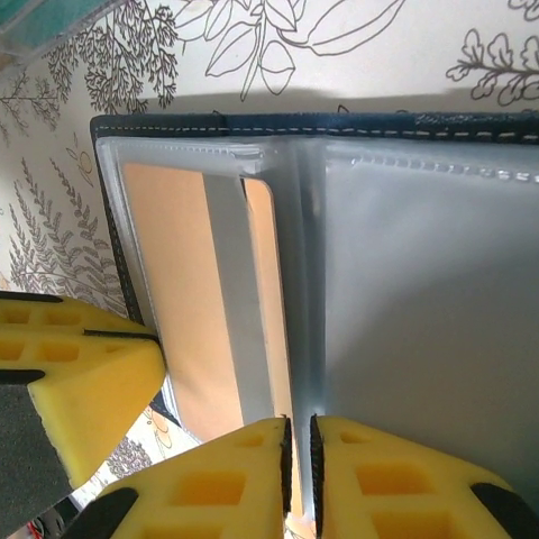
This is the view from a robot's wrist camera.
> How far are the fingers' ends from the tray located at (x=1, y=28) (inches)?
5.7 in
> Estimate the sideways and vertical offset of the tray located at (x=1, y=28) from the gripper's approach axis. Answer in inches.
left 3.5 in / up 3.2 in
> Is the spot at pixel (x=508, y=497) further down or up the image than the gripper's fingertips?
down
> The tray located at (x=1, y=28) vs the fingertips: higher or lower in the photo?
higher
